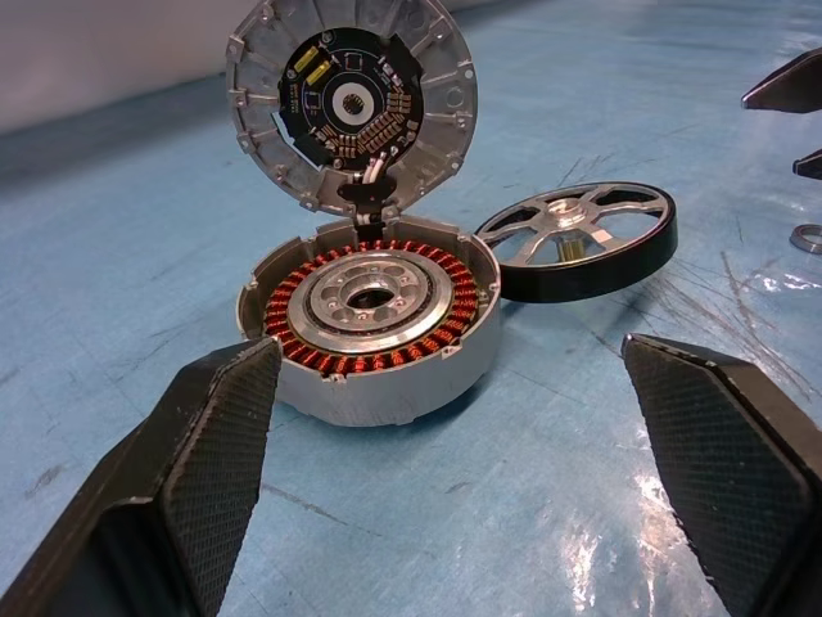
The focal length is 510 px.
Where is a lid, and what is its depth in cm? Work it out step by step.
Pixel: (352, 93)
Edges: (233, 107), (475, 107)
Apparent size = 475 − 233 = 242 px
Real size ≈ 8.4 cm
Depth = focal length × real size / apparent size = 510 × 8.4 / 242 = 17.7 cm
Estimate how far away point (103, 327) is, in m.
0.233
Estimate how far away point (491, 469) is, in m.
0.161
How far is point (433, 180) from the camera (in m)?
0.192
